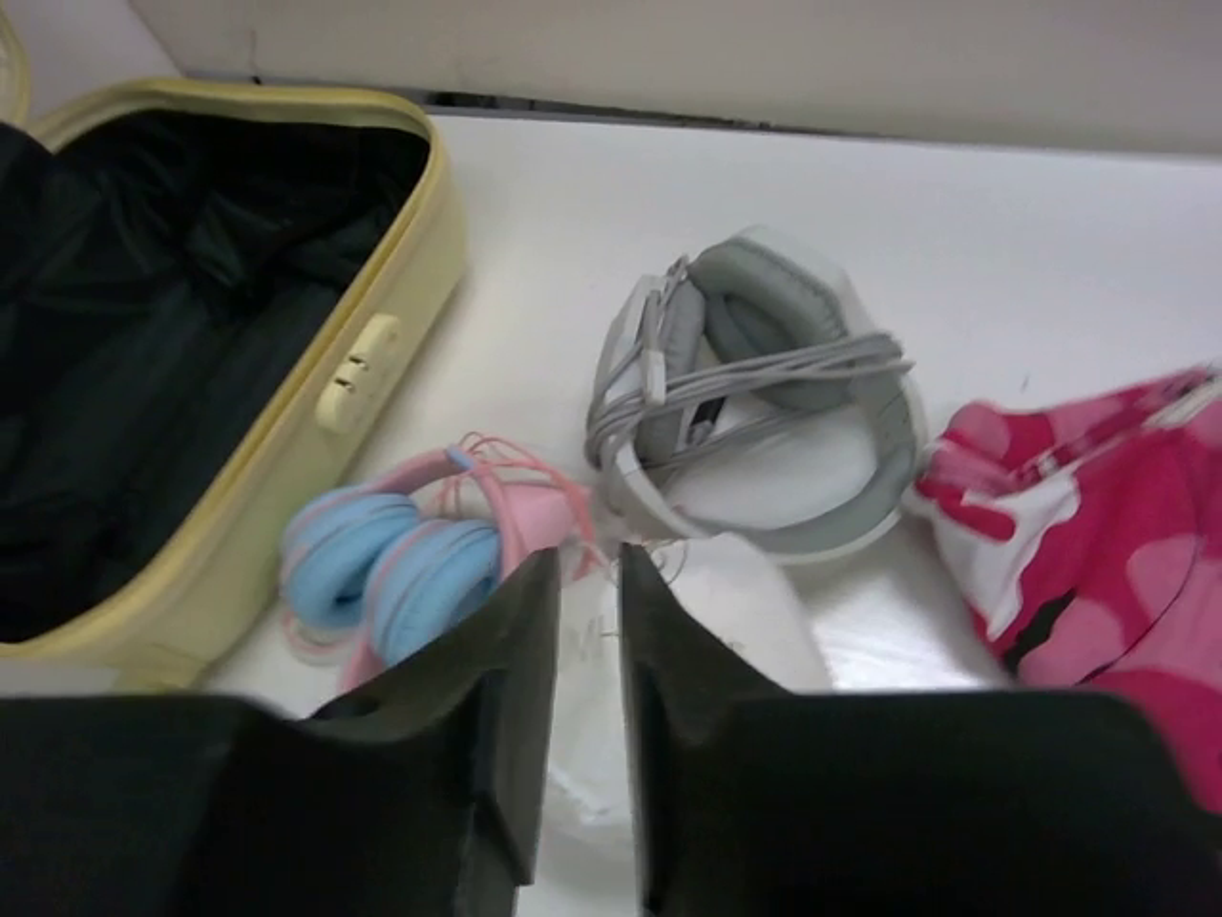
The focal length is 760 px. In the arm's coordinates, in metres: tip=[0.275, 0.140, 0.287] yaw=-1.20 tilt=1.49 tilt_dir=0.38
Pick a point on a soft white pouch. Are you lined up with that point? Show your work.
Soft white pouch: pixel (745, 614)
Spot straight below the gripper: (711, 814)
Gap right in the image ~ 0.028 m
Gap up in the image ~ 0.059 m
Image right, in the arm's axes = (cos(yaw), sin(yaw)) = (cos(-1.20), sin(-1.20)) = (0.362, -0.932)
Image up, in the arm's axes = (-sin(yaw), cos(yaw)) = (0.932, 0.362)
Move = gap right * image right + gap up * image up = 0.028 * (0.362, -0.932) + 0.059 * (0.932, 0.362) = (0.065, -0.005) m
Goal = tip + move = (0.275, 0.140) + (0.065, -0.005) = (0.340, 0.135) m
Distance to move = sqrt(0.065**2 + (-0.005)**2) = 0.065 m
Lined up (within 0.02 m)? 0.065 >= 0.02, so no
